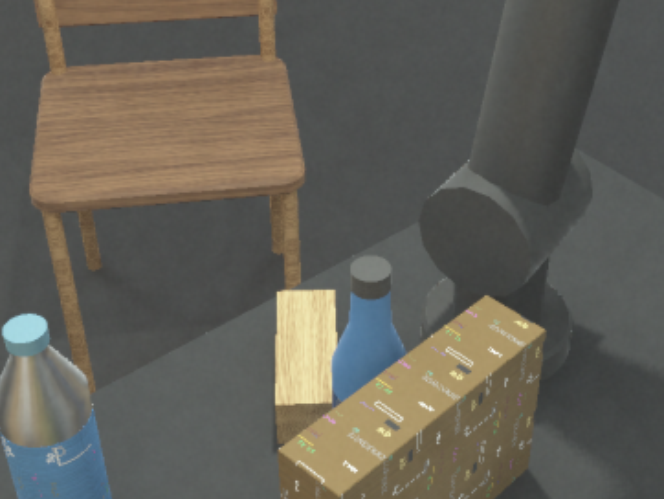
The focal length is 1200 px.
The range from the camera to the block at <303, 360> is 1.053 metres.
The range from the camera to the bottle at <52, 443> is 0.878 metres.
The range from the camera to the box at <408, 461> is 0.841 metres.
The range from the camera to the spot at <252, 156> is 2.001 metres.
